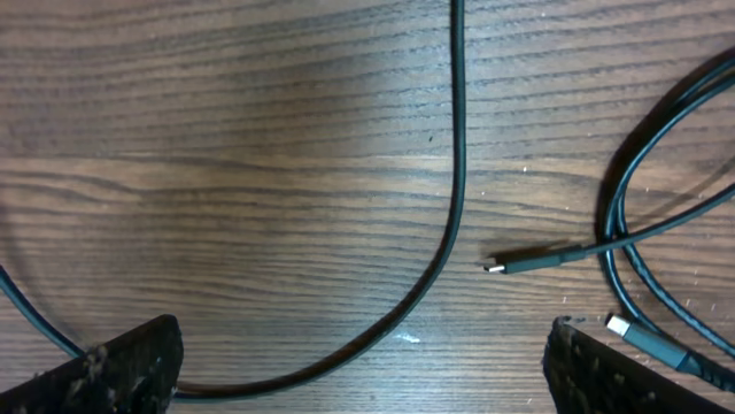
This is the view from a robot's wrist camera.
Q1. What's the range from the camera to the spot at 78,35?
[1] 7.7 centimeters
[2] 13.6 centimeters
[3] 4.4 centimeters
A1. [2]

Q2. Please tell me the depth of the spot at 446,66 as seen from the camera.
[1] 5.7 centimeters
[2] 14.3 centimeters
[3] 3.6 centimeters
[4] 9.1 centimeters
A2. [2]

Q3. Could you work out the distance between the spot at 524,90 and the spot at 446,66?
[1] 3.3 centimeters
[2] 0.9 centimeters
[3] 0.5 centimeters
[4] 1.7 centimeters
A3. [1]

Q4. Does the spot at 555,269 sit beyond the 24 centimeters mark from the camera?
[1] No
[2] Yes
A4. [1]

